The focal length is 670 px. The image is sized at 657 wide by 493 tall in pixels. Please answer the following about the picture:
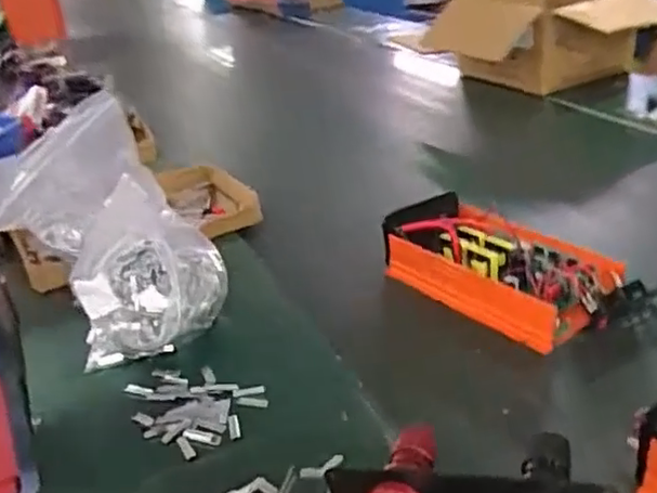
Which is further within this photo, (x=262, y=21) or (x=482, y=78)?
(x=262, y=21)

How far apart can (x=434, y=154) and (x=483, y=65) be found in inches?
9.62

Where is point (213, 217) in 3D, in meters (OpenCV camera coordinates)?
(-0.161, -0.042, 1.001)

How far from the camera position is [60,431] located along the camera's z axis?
2.131 feet

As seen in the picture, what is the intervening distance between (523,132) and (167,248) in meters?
0.99

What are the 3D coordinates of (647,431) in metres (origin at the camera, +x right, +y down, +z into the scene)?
(0.251, 0.146, 0.498)

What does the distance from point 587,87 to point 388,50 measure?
0.73m

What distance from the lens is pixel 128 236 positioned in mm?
744

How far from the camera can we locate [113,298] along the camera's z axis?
67.4cm

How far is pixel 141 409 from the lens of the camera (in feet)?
2.16

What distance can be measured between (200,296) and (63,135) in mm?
213

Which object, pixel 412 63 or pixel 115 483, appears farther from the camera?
pixel 412 63

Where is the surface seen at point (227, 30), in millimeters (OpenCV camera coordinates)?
(-362, -798, 2593)

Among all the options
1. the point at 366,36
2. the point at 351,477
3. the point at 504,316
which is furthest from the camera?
the point at 366,36

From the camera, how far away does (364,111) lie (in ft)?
5.69

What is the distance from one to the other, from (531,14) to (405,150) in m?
0.48

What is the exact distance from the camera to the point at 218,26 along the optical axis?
2.58 metres

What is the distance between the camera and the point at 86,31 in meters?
2.25

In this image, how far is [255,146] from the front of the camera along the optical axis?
1.97 metres

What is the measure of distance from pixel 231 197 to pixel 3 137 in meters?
0.40

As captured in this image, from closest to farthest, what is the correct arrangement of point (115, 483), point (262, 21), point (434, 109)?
point (115, 483), point (434, 109), point (262, 21)

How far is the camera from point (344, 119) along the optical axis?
1.78 metres

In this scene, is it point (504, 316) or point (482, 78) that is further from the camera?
point (482, 78)
